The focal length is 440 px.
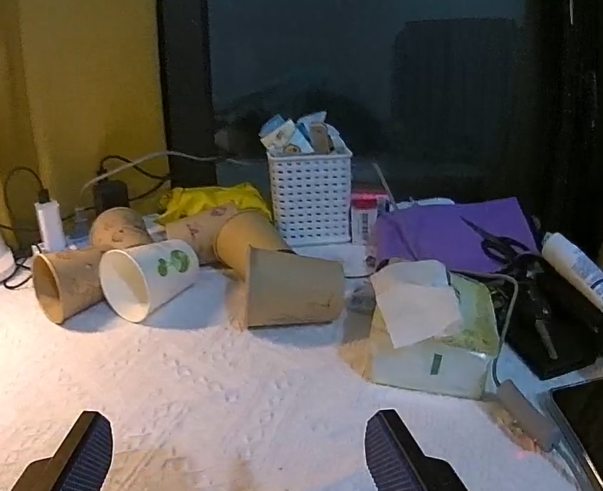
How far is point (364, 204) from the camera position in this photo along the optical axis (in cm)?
56.0

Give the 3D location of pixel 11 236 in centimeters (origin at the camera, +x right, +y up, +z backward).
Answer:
(-39.1, 2.3, -50.6)

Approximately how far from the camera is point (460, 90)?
835 millimetres

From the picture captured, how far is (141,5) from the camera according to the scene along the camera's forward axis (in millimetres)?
462

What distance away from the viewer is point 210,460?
244mm

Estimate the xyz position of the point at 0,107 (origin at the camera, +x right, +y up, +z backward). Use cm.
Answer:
(-37.3, 19.2, -44.6)

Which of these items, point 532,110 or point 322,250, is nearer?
point 322,250

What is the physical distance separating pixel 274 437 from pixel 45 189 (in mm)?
430

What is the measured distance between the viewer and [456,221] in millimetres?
536

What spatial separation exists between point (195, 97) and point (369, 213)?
0.294 m

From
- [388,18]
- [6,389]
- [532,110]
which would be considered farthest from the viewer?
[532,110]

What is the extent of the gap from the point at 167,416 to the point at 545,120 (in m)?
1.137

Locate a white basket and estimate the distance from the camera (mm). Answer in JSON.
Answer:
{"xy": [308, 196], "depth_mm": 545}

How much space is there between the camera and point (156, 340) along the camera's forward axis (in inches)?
14.28

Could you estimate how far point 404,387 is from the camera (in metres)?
0.313

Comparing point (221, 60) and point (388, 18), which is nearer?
point (221, 60)

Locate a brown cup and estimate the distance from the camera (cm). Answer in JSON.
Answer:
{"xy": [292, 287], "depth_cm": 36.5}

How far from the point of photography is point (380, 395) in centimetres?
30.9

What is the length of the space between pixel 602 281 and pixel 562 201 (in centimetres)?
75.4
